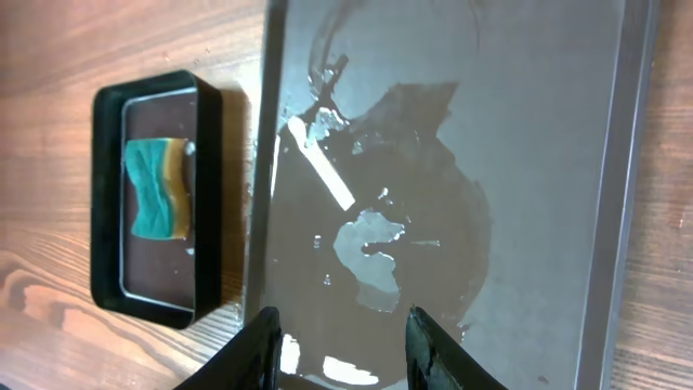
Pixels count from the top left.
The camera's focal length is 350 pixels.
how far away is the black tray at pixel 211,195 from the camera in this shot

Approximately 14.7 inches.

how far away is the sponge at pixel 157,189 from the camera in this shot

Approximately 15.1 inches.

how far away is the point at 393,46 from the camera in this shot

Approximately 11.7 inches.

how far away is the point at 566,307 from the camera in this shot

Approximately 9.5 inches.

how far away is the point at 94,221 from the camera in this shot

Approximately 17.1 inches.

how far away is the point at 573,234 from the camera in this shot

Approximately 9.4 inches.

